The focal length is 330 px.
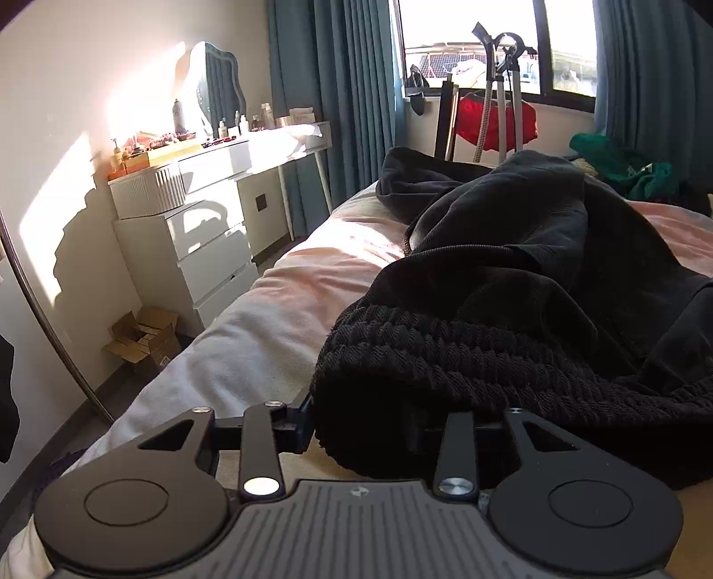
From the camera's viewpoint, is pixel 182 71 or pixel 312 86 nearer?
pixel 182 71

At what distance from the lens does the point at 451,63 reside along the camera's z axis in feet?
5.027

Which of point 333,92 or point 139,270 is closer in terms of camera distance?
point 139,270

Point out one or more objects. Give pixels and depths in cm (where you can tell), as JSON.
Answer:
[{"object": "dresser", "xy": [195, 235], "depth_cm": 101.6}, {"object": "ribbed waistband", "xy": [445, 351]}, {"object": "black garment", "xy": [512, 276]}]

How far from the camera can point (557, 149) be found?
1441mm

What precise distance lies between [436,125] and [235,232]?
1256 millimetres

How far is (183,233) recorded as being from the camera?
3.167ft

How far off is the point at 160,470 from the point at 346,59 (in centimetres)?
205.8

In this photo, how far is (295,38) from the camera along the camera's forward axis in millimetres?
1465

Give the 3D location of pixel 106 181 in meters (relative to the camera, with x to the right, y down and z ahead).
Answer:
(-1.007, -0.513, 0.954)

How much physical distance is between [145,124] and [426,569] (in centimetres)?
160.0

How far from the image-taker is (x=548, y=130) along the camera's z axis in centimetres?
141.5

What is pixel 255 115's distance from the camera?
4.926 feet

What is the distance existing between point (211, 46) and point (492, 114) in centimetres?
138.4

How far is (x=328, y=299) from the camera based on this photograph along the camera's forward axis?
0.310 metres

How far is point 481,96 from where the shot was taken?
116.9cm

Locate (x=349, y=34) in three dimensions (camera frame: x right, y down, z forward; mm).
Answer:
(-67, -1548, 1386)

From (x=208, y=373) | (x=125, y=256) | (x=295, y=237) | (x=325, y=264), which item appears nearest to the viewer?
(x=208, y=373)
